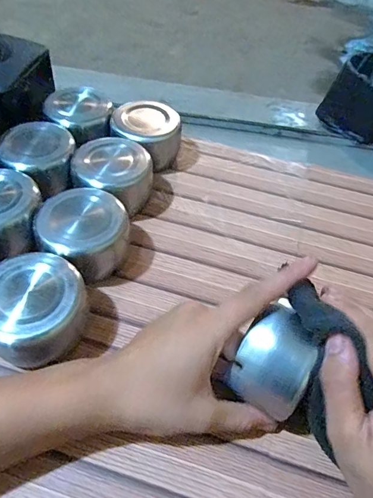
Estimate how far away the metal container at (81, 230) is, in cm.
36.9
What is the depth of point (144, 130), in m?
0.454
